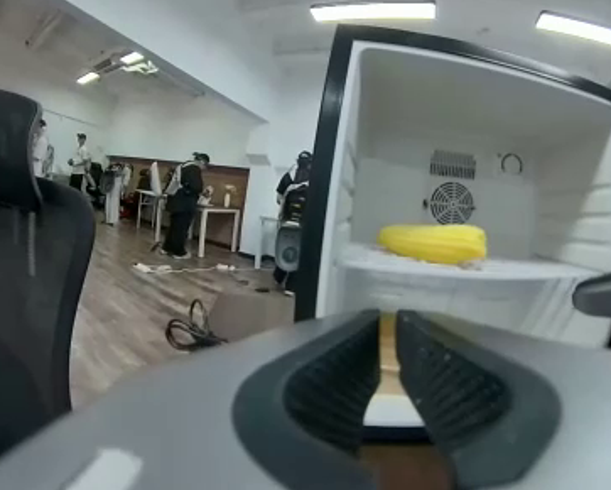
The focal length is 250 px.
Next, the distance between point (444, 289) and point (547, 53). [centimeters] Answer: 367.6 cm
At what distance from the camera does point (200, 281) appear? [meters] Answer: 2.814 m
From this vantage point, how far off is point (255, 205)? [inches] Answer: 146.2 in
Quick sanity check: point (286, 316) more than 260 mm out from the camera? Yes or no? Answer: Yes
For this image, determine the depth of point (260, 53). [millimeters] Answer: 3026 mm
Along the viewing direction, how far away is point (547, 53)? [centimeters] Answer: 156.7 cm
